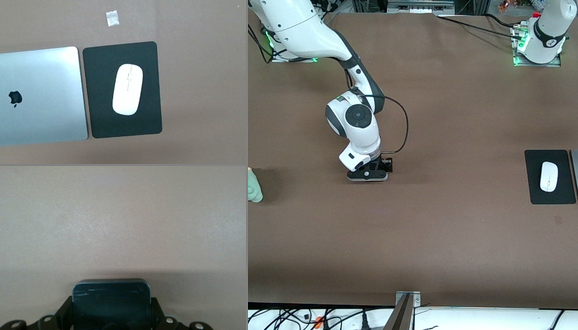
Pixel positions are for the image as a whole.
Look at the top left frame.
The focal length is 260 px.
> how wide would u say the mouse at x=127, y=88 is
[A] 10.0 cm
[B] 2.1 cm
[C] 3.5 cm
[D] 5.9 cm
[D] 5.9 cm
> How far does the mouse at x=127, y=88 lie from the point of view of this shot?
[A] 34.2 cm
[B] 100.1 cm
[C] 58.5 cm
[C] 58.5 cm
